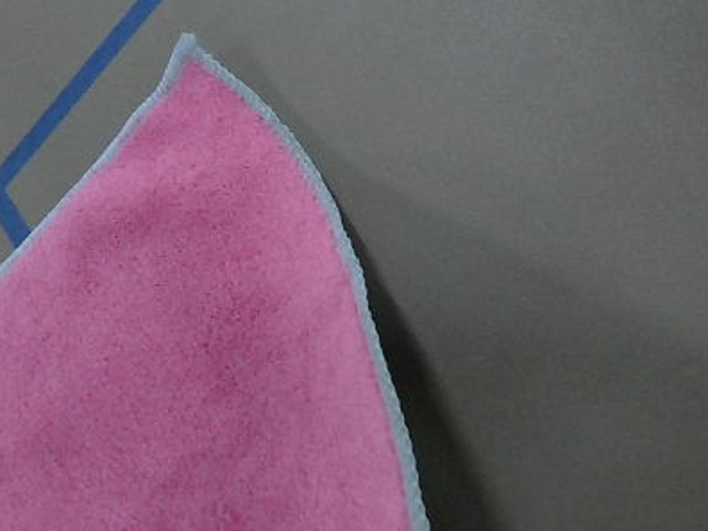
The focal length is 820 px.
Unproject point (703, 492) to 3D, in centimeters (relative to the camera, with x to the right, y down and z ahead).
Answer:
(9.1, 5.9, 21.5)

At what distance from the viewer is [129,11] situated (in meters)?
0.33

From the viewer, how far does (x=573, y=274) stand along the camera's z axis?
0.24 metres

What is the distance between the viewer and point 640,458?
223mm

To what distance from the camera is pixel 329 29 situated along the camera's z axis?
11.22 inches

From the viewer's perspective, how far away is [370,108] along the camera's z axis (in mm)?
273

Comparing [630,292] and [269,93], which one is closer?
[630,292]

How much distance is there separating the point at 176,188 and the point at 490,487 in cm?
15.1

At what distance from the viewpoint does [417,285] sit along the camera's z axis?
257mm

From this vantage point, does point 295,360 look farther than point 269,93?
No

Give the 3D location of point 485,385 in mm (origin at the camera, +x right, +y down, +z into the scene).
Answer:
(39, 35, 244)

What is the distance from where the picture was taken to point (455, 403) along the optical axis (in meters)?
0.25

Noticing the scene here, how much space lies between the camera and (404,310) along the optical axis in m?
0.26

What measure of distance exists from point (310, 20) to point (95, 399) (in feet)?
0.51

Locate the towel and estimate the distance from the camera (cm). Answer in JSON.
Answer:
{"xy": [154, 417], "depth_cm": 28.6}

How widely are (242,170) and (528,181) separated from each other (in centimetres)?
10.1

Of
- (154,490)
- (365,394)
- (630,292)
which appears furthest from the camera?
(154,490)

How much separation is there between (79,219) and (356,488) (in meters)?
0.15
